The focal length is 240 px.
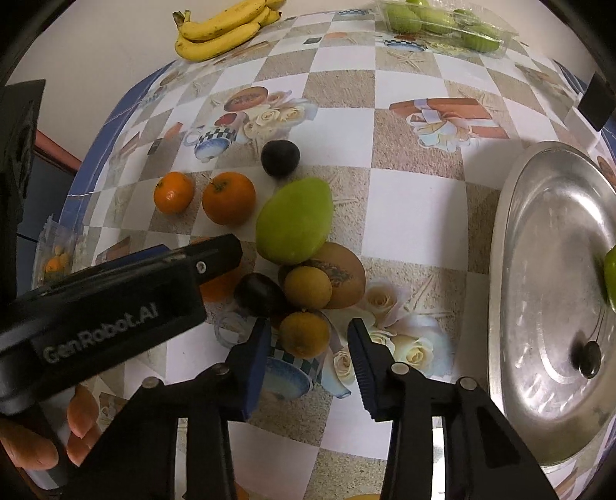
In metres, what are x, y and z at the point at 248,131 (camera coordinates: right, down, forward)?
(-0.051, -0.117, 0.180)

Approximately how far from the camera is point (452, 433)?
51 mm

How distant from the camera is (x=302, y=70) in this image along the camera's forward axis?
0.600 feet

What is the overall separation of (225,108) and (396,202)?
7.97 inches

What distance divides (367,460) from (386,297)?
0.338ft

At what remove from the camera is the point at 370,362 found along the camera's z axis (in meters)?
0.081

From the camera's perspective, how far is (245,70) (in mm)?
212

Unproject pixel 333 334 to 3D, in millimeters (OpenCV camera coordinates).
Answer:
(15, 39, 127)

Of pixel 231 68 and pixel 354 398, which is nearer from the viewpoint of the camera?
pixel 354 398

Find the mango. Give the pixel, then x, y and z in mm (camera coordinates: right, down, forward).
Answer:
(294,220), at (-6, -22, 114)

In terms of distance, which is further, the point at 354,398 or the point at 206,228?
the point at 206,228

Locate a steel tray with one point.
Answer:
(539, 307)

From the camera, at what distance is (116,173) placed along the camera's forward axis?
0.250 metres

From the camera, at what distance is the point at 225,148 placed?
0.603 feet

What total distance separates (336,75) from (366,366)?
0.235m

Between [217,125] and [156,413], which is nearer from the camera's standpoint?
[156,413]

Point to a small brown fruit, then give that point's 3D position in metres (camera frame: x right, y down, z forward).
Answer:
[303,334], at (-0.001, 0.034, 0.111)

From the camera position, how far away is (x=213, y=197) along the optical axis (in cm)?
13.5

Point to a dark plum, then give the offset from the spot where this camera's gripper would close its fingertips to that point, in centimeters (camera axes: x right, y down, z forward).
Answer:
[258,295], offset (-2.6, -2.1, -0.9)

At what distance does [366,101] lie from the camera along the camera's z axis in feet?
0.507
